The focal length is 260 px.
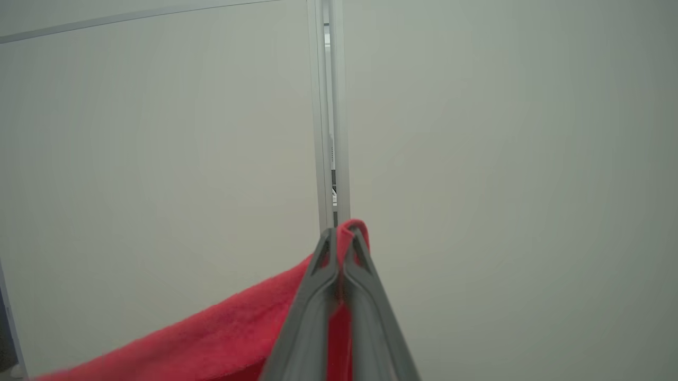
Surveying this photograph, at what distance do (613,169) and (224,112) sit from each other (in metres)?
0.857

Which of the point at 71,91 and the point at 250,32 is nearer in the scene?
the point at 250,32

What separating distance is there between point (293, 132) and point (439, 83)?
1.107 feet

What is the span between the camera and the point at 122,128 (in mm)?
659

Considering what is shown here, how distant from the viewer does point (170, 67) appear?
62.1 centimetres

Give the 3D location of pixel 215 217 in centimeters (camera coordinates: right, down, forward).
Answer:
(-31.2, 1.6, 66.0)

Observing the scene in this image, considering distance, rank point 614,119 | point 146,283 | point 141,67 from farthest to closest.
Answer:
1. point 146,283
2. point 141,67
3. point 614,119

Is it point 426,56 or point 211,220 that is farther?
point 211,220

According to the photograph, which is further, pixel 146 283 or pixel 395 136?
pixel 146 283

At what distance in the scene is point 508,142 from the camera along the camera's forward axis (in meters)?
0.547

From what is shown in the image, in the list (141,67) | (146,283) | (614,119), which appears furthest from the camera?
(146,283)

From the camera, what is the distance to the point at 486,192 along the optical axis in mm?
567

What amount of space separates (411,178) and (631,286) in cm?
52.8

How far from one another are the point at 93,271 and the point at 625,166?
133.5 centimetres

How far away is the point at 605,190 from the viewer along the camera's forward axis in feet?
1.720

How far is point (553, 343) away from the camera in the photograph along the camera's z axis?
1.894 feet

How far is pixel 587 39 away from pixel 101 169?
117.6 centimetres

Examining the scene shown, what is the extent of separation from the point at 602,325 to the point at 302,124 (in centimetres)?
81.2

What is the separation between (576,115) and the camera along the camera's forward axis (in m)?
0.518

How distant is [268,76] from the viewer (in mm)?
595

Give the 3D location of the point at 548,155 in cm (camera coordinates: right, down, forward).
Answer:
(43.7, -11.8, 53.7)

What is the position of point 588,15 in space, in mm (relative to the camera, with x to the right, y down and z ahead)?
(500, -394, 490)

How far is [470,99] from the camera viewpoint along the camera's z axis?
54.9cm
